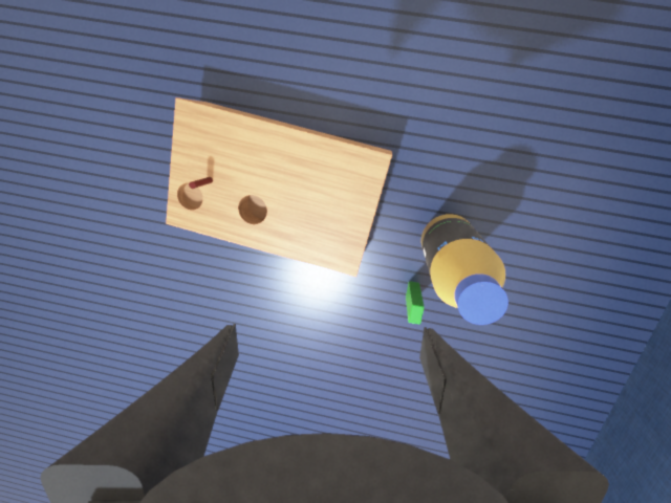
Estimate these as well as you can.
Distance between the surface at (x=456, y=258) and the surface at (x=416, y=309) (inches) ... 3 in
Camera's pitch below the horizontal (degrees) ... 70 degrees
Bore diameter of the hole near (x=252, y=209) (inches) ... 1 in
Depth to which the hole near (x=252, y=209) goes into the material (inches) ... 1 in
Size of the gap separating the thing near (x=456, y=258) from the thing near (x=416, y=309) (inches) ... 1 in
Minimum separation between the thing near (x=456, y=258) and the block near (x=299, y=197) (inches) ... 2 in
